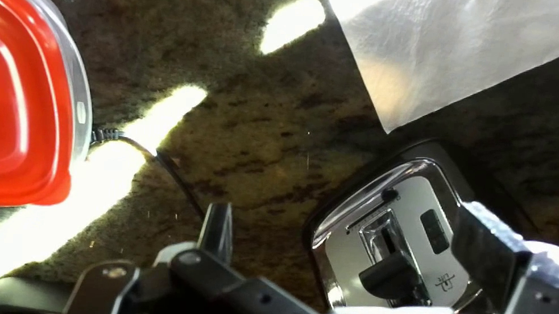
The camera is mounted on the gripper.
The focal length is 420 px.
What's the z-distance of the spot at pixel <412, 264> from the camera? [m] Just the number.
Answer:
0.292
What's the z-distance of the spot at pixel <153, 143> from the camera? [m] Just the number.
Answer:
0.368
What's the z-distance of the spot at pixel <549, 256> from the camera? [m] Just the number.
Answer:
0.120
